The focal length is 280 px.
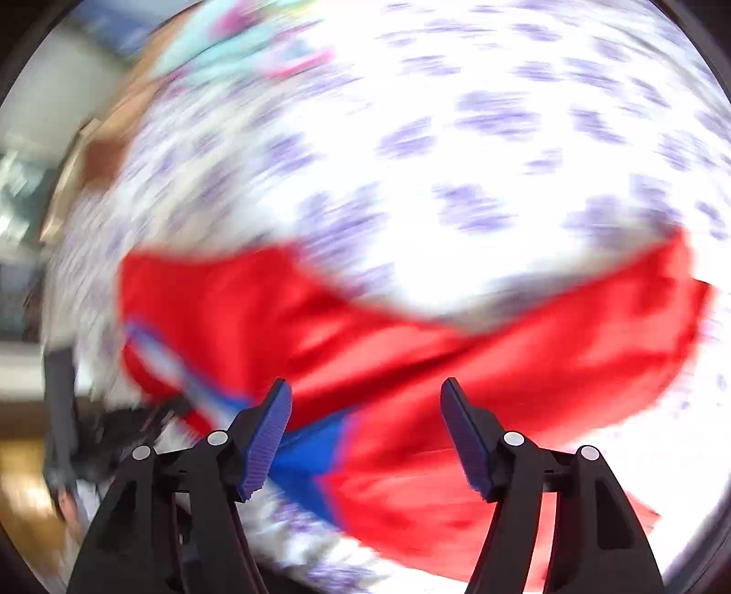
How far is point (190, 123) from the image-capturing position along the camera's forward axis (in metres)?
0.274

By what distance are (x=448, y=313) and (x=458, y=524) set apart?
161 mm

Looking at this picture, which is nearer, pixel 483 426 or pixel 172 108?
pixel 483 426

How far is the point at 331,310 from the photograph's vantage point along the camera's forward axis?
0.637 ft

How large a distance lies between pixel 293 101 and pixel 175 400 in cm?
31.5

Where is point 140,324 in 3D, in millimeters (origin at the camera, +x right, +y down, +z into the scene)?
(-238, 14, 225)

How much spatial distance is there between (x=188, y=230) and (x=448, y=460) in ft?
1.048

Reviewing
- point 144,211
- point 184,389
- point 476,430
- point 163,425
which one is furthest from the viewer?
point 144,211

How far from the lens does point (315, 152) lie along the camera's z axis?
0.210 m

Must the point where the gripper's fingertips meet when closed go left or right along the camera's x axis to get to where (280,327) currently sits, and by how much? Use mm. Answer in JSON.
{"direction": "left", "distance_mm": 67}

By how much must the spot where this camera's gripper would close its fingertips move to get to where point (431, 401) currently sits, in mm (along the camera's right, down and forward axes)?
(40, 21, 43)

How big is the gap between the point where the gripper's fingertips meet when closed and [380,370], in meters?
0.054

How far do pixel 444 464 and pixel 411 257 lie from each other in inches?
5.65

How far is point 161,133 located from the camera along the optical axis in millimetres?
300

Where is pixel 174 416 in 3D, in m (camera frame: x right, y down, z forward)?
(-0.185, 0.100, 0.211)

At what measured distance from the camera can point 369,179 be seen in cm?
19.9

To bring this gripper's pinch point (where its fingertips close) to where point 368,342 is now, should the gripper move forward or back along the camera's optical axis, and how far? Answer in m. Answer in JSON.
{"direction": "forward", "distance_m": 0.053}

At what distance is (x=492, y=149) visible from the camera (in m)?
0.171

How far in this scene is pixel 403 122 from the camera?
193 millimetres

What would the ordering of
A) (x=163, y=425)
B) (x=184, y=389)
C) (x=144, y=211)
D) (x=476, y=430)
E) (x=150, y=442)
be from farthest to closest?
1. (x=144, y=211)
2. (x=184, y=389)
3. (x=163, y=425)
4. (x=150, y=442)
5. (x=476, y=430)

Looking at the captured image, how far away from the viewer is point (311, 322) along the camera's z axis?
0.198 meters

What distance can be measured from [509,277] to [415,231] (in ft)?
0.231

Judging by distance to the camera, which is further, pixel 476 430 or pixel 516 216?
pixel 516 216

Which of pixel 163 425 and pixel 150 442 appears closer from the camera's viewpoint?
pixel 150 442

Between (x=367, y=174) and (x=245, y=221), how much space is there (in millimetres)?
110

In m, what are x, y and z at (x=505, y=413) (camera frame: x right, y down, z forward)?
(0.089, 0.065, 0.157)

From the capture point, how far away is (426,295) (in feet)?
0.598
